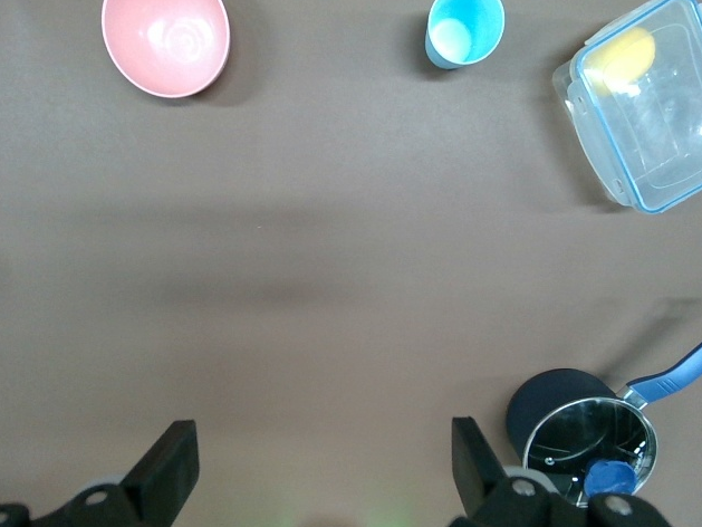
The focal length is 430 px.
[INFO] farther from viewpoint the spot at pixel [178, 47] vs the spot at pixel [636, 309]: the spot at pixel [636, 309]
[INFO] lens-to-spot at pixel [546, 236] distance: 56.7 cm
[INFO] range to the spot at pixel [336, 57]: 52.0 cm
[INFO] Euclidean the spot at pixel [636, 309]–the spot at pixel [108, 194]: 72.7 cm
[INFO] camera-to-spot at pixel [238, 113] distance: 53.6 cm
